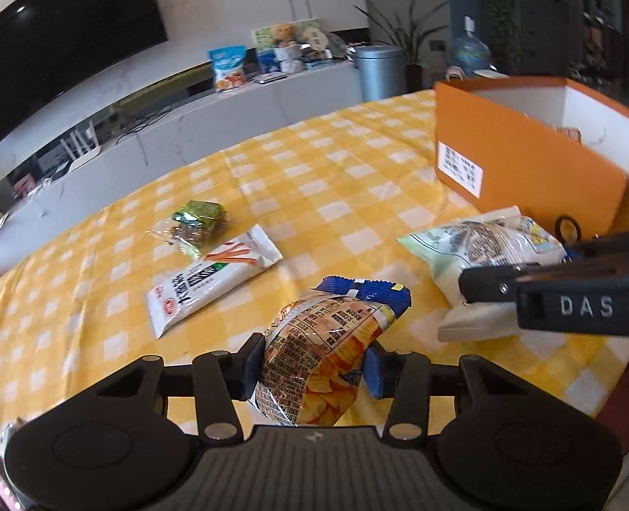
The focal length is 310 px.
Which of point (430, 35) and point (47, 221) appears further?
point (430, 35)

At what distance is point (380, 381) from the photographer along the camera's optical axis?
0.102 metres

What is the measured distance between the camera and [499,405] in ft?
0.201

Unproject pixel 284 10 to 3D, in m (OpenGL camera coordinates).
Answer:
(-0.159, 1.339, -1.329)

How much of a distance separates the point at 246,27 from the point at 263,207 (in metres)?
1.536

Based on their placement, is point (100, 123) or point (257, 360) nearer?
point (257, 360)

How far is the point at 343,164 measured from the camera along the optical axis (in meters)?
0.391

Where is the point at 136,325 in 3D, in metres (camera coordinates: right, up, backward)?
(-0.165, -0.063, -0.252)

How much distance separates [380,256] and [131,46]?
61.35 inches

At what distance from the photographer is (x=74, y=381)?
21.2 cm

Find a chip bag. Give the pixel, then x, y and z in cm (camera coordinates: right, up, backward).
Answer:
(325, 355), at (0.5, -4.1, -12.4)

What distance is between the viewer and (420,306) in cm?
22.0

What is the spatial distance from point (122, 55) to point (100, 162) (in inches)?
21.11

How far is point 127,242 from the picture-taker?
14.11 inches

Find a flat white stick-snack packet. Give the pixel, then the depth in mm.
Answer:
[216,287], 257 mm

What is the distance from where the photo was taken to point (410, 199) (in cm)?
31.6

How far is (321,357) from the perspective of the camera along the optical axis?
0.124m

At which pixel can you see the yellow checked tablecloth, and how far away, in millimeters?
[313, 195], 350 millimeters

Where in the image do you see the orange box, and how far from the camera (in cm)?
(523, 169), 20.8 cm

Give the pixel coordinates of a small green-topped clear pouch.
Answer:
(195, 228)

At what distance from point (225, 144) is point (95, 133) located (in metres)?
0.723

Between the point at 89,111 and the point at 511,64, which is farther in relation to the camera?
the point at 511,64

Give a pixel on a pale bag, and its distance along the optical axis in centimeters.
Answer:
(481, 245), 16.1 centimeters
